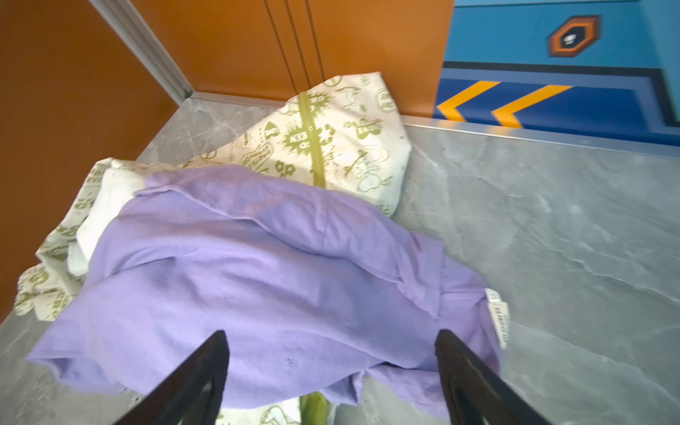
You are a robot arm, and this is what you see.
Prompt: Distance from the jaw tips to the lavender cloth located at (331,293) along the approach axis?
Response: 9.0 cm along the approach axis.

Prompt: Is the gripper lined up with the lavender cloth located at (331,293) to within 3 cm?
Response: No.

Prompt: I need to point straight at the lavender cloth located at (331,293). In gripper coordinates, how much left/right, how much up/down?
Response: Go 0.2 cm right and 6.8 cm down.

